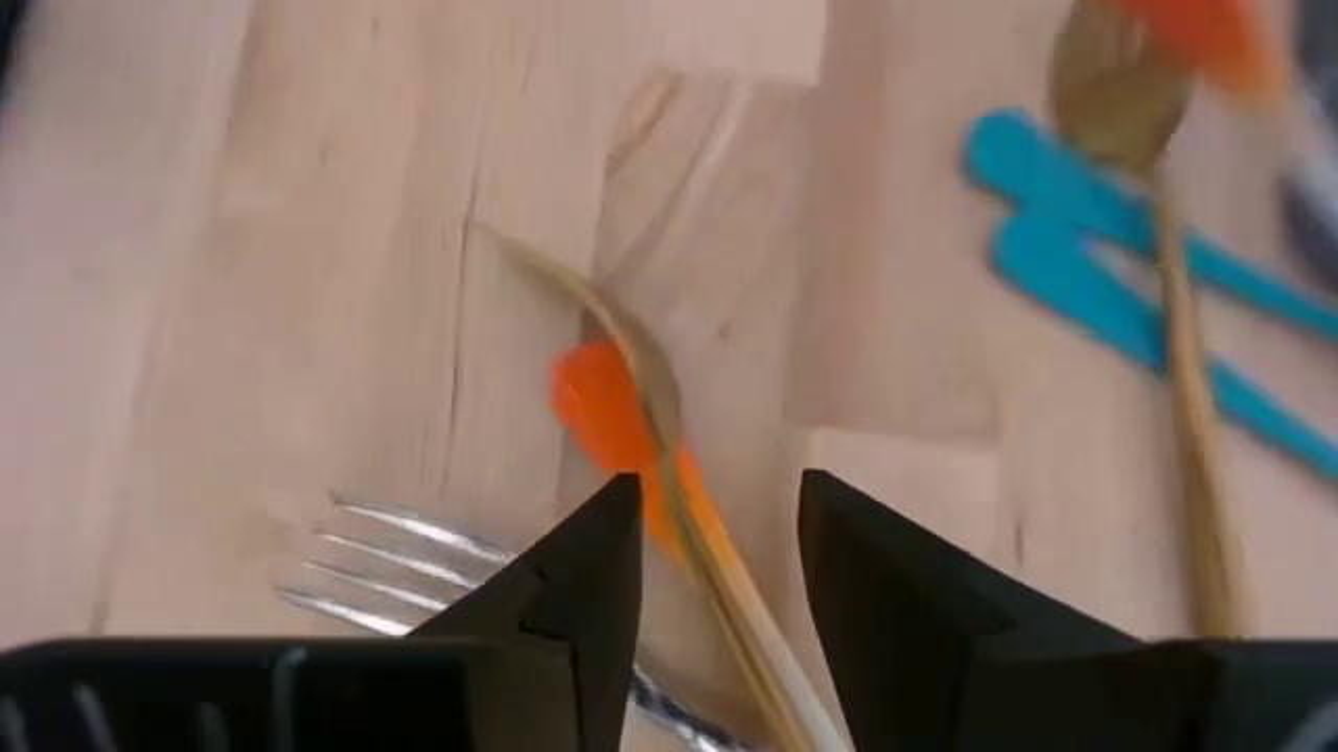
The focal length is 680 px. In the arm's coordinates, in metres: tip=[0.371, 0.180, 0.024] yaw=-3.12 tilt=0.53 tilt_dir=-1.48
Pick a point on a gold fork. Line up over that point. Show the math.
Gold fork: at (657, 391)
Where the gripper would land: (721, 495)
Error right in the image ≈ -0.013 m
Error up in the image ≈ 0.021 m
Image right, in the arm's axes = (cos(yaw), sin(yaw)) = (cos(-3.12), sin(-3.12)) = (-1.000, -0.022)
Image up, in the arm's axes = (-sin(yaw), cos(yaw)) = (0.022, -1.000)
Move = error right × image right + error up × image up = -0.013 × (-1.000, -0.022) + 0.021 × (0.022, -1.000) = (0.013, -0.021) m
Target = tip + move = (0.371, 0.180) + (0.013, -0.021) = (0.384, 0.159) m
Distance to move = √(0.013² + (-0.021)²) = 0.025 m
Already lined up (within 0.02 m)? 0.025 ≥ 0.02, so no
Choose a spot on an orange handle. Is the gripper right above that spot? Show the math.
Orange handle: at (607, 408)
Where the gripper would land: (721, 495)
Error right in the image ≈ -0.024 m
Error up in the image ≈ 0.019 m
Image right, in the arm's axes = (cos(yaw), sin(yaw)) = (cos(-3.12), sin(-3.12)) = (-1.000, -0.022)
Image up, in the arm's axes = (-sin(yaw), cos(yaw)) = (0.022, -1.000)
Move = error right × image right + error up × image up = -0.024 × (-1.000, -0.022) + 0.019 × (0.022, -1.000) = (0.024, -0.018) m
Target = tip + move = (0.371, 0.180) + (0.024, -0.018) = (0.395, 0.162) m
Distance to move = √(0.024² + (-0.018)²) = 0.030 m
Lined up (within 0.02 m)? 0.030 ≥ 0.02, so no
